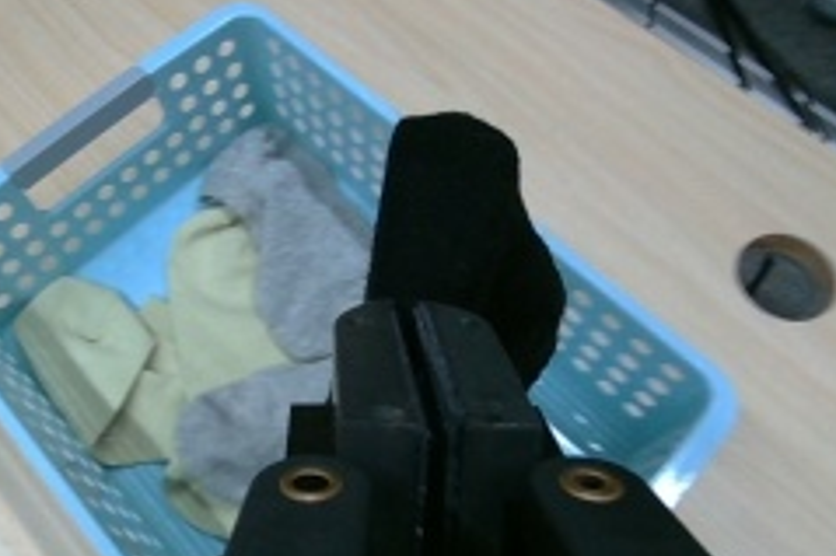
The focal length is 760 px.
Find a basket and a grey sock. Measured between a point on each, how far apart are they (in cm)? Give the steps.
Basket: at (634, 400), depth ≈ 33.4 cm
Grey sock: at (271, 183), depth ≈ 40.0 cm
Offset across the image ≈ 19.7 cm
Depth offset = 40.0 − 33.4 = 6.6 cm
Total distance = √(offset across the image² + depth offset²) = √(19.7² + 6.6²) = 20.8 cm
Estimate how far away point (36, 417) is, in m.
0.326
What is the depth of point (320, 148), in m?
0.415
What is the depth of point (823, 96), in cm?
116.4
